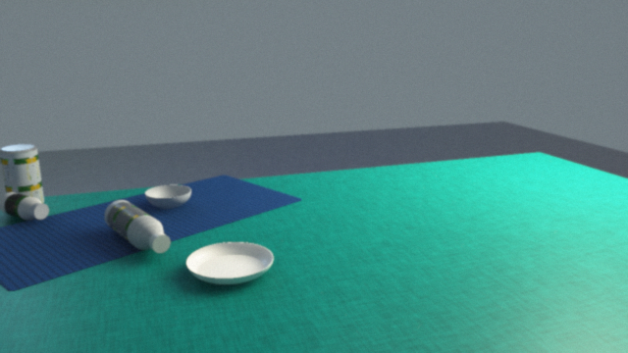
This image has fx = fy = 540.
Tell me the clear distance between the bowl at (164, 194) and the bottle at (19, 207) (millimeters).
176 mm
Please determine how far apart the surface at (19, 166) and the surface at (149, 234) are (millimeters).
390 mm
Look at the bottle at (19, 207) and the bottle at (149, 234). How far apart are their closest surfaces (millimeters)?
142 mm
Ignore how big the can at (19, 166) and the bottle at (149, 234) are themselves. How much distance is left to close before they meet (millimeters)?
230 mm
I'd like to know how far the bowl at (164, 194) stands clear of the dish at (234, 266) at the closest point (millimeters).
241 mm
